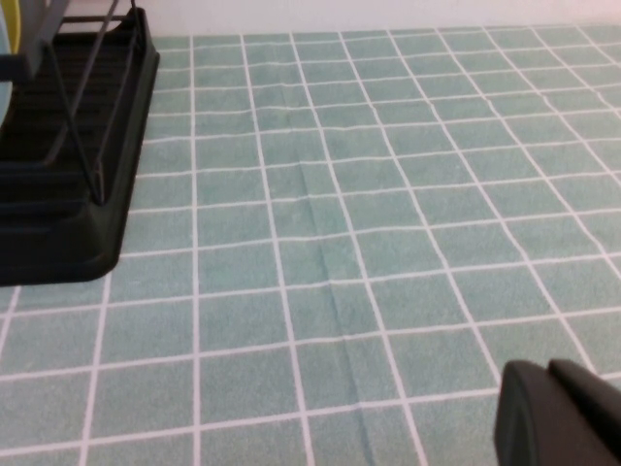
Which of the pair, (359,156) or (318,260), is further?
(359,156)

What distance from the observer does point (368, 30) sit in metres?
0.609

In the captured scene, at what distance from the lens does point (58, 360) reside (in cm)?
30.9

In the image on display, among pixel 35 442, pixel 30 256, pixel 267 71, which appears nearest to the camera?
pixel 35 442

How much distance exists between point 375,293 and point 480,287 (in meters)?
0.064

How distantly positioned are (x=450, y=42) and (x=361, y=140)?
20.6 centimetres

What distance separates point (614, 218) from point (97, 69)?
40.8 centimetres

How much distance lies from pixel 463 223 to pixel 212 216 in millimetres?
168

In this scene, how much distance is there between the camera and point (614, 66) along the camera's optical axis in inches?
22.35

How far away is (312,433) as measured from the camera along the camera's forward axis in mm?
284

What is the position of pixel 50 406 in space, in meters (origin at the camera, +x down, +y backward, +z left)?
(0.082, -0.290, 0.123)

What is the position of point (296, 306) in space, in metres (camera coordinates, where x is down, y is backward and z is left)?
(0.039, -0.337, 0.004)

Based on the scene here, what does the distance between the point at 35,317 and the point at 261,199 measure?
160 millimetres

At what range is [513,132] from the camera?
1.557 ft

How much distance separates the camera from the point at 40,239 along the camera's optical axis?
324mm

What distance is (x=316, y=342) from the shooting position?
32.0cm

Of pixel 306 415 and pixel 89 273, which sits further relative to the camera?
pixel 89 273

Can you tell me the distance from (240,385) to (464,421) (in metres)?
0.112

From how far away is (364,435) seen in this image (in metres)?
0.284

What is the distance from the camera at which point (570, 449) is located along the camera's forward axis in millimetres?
81

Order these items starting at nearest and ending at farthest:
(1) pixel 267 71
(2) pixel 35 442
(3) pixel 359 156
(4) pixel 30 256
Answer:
(2) pixel 35 442
(4) pixel 30 256
(3) pixel 359 156
(1) pixel 267 71

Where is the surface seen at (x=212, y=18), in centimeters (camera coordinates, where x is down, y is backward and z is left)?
(-21.8, -58.1, 8.8)

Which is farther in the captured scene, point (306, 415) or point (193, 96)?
point (193, 96)
